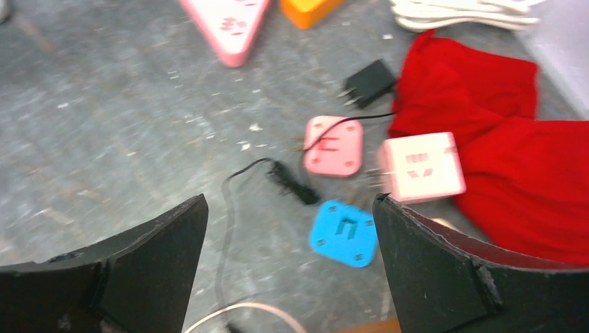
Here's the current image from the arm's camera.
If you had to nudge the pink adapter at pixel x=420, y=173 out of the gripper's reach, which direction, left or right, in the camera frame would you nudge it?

right

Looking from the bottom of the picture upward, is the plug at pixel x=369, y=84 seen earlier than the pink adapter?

no

